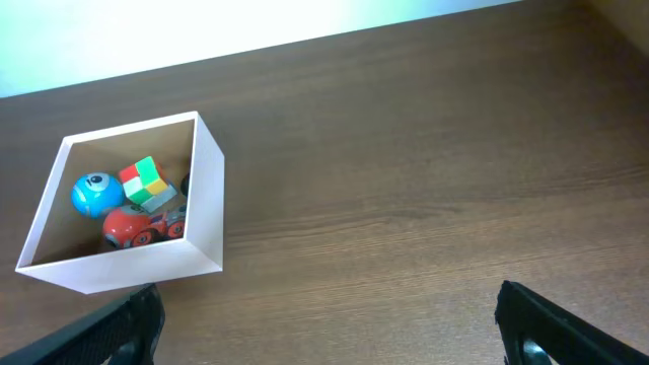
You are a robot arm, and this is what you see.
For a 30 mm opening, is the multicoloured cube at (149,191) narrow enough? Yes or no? No.
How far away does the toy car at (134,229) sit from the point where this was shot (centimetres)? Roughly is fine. 41 cm.
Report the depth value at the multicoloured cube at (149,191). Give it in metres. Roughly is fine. 0.45 m.
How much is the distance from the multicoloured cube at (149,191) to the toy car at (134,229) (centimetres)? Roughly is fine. 6 cm.
